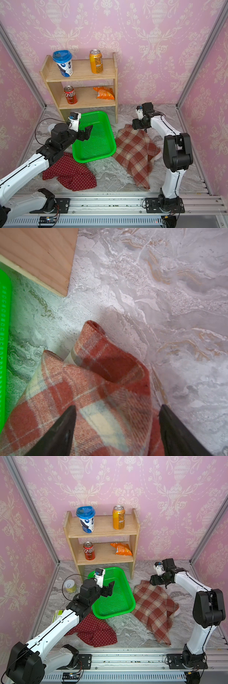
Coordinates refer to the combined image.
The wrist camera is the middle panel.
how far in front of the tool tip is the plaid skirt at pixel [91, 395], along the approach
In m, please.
0.040 m or so.

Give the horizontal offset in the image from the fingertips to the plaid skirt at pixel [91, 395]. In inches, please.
That's 1.1 in left.

